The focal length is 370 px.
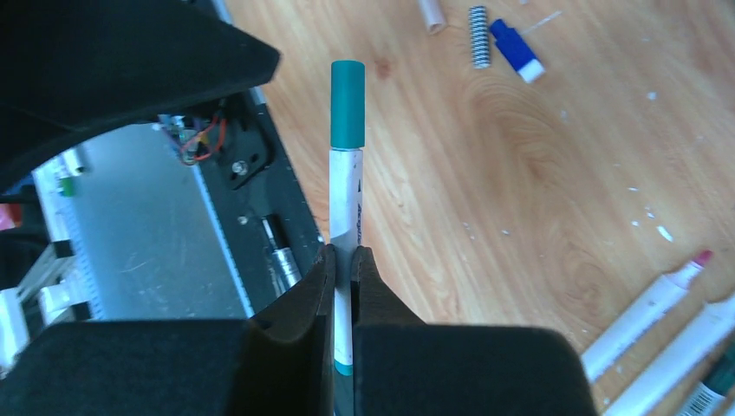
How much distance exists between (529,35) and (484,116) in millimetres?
51

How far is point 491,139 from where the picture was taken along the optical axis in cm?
23.2

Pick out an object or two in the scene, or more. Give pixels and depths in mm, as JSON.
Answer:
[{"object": "white marker", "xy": [344, 199], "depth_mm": 137}]

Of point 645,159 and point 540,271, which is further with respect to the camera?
point 540,271

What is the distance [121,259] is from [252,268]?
28.1 cm

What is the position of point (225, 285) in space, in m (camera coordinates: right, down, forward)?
(-0.146, 0.084, 0.393)

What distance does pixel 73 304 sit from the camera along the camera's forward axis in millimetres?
637

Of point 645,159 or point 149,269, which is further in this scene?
point 149,269

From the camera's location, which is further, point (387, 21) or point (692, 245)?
point (387, 21)

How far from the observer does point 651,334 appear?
0.642ft

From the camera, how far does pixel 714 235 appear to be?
0.585ft

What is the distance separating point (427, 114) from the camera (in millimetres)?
255

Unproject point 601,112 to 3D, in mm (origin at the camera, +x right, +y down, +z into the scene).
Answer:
(128, -50, 199)

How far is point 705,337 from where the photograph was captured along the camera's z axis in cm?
17.8

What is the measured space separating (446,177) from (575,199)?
0.078 metres

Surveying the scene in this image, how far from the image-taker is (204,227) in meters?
0.404

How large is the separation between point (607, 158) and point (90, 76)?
233 millimetres

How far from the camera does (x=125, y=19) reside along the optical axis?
0.397 feet
